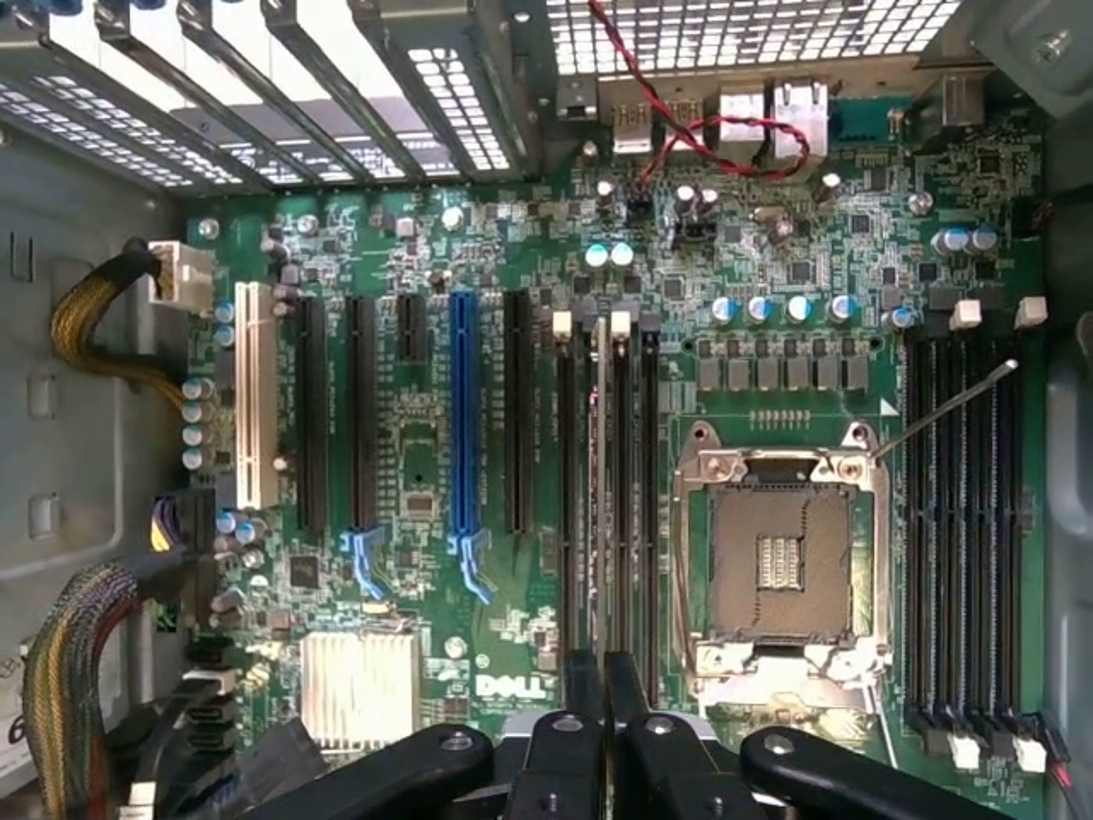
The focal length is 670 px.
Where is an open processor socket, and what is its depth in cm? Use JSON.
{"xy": [781, 566], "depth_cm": 24.5}
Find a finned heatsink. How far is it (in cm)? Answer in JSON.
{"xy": [361, 689], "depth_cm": 25.5}
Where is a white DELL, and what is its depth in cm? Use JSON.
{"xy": [514, 689], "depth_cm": 25.8}
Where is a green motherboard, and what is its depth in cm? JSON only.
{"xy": [412, 445], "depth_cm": 26.2}
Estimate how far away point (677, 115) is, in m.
0.23
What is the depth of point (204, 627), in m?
0.27
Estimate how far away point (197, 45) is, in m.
0.16
